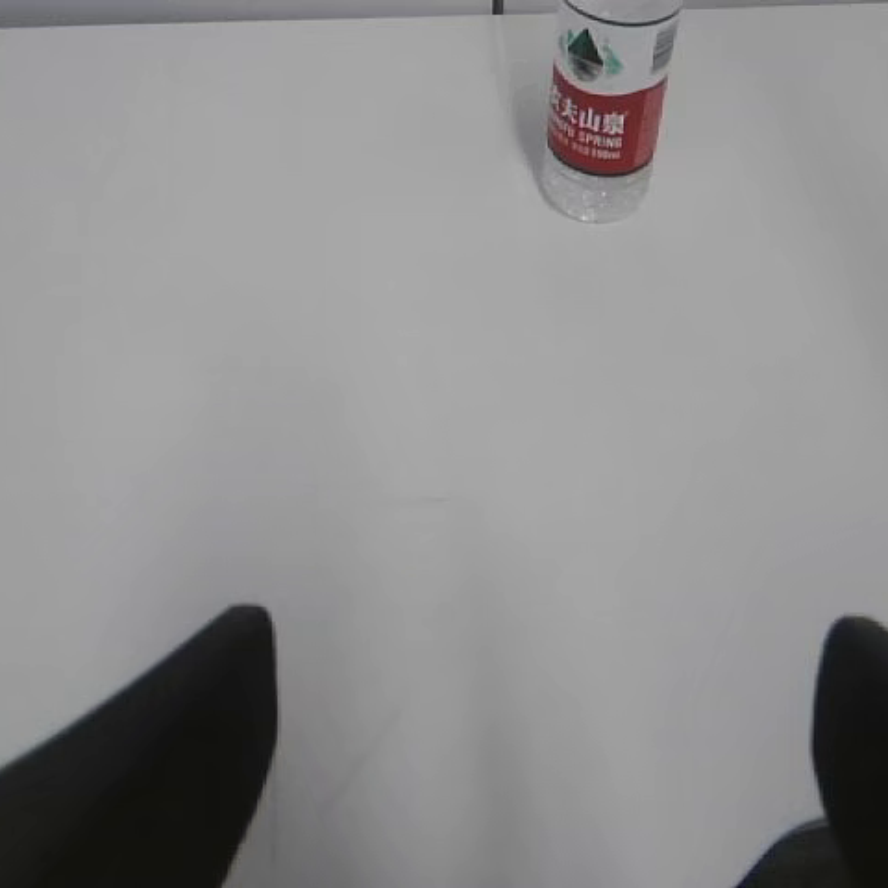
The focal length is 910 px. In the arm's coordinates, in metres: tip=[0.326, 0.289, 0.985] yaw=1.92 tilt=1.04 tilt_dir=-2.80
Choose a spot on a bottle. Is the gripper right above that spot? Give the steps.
Bottle: pixel (607, 110)
Spot straight below the gripper: below the picture
Error right in the picture ~ 0.033 m
Error up in the picture ~ 0.360 m
Picture right, in the arm's axes = (cos(yaw), sin(yaw)) = (cos(1.92), sin(1.92)) = (-0.342, 0.940)
Picture up, in the arm's axes = (-sin(yaw), cos(yaw)) = (-0.940, -0.342)
Move = error right * picture right + error up * picture up = 0.033 * (-0.342, 0.940) + 0.360 * (-0.940, -0.342) = (-0.350, -0.092) m
Target = tip + move = (0.326, 0.289) + (-0.350, -0.092) = (-0.024, 0.197) m
Distance to move = sqrt((-0.350)**2 + (-0.092)**2) = 0.362 m
Lined up (within 0.02 m)? 0.362 >= 0.02, so no
